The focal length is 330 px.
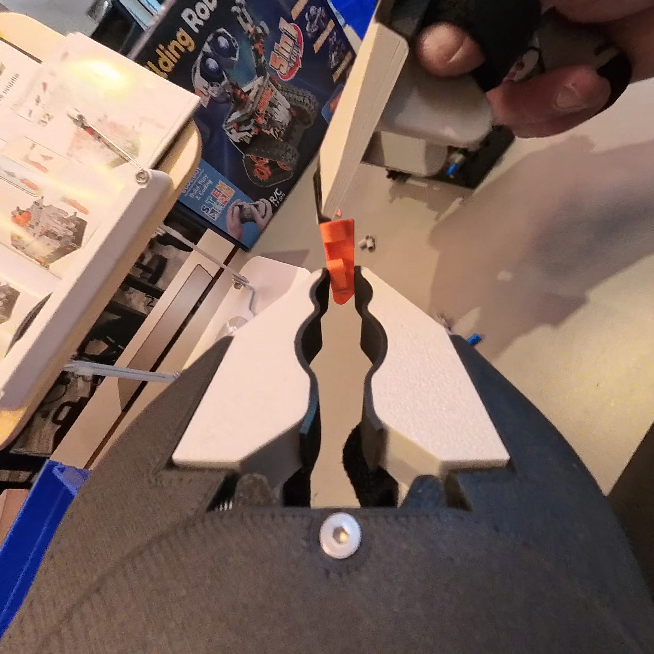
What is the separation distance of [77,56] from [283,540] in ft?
1.317

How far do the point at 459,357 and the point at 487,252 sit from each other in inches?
7.21

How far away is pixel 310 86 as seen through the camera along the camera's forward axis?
1.405 feet

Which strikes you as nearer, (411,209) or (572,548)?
(572,548)

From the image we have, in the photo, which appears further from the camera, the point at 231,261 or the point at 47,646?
the point at 231,261

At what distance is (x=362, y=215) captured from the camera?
350 mm

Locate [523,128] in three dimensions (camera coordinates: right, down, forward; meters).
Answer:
(0.096, -0.097, 0.150)

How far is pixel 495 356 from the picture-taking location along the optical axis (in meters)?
0.205

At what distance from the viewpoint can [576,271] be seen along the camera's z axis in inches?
7.56

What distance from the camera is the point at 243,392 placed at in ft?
0.261

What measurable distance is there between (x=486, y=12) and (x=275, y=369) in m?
0.131

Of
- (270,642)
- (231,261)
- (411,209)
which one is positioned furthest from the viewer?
(231,261)

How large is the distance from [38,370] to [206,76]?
0.342 m

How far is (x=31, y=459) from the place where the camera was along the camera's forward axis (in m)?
2.084

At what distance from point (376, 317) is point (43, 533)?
1.404ft

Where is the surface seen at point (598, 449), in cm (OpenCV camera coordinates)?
(13.3, 5.9, 15.8)

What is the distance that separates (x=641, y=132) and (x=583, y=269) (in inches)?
4.08

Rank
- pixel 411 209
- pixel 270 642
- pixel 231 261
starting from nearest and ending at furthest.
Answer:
pixel 270 642, pixel 411 209, pixel 231 261

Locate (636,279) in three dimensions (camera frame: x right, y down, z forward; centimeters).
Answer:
(17.0, -2.7, 17.1)

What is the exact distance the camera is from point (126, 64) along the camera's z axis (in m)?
0.276

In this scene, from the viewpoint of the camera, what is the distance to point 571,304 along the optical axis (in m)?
0.187

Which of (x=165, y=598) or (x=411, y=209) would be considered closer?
(x=165, y=598)

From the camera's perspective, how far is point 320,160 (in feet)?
0.428
